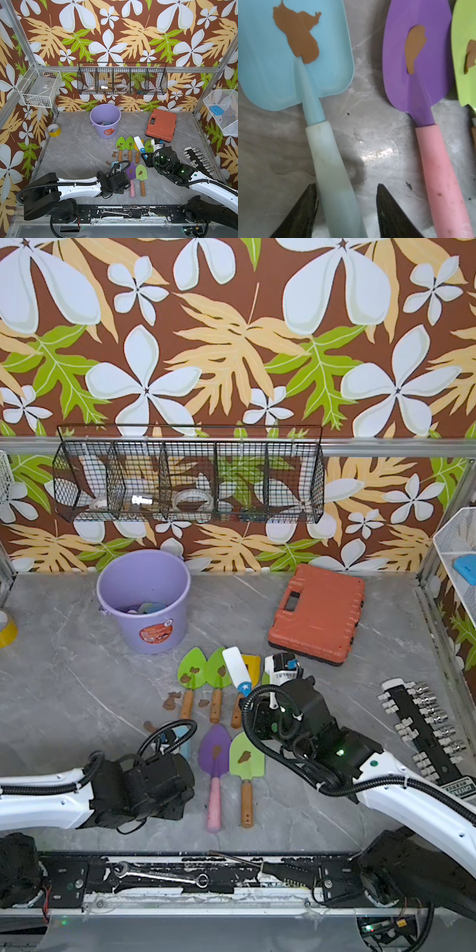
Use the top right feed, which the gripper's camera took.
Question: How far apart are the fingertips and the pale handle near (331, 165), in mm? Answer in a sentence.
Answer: It's 27 millimeters.

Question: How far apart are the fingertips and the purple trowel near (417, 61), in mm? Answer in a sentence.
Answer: It's 113 millimeters.

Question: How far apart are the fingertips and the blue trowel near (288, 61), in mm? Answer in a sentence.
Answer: It's 95 millimeters.

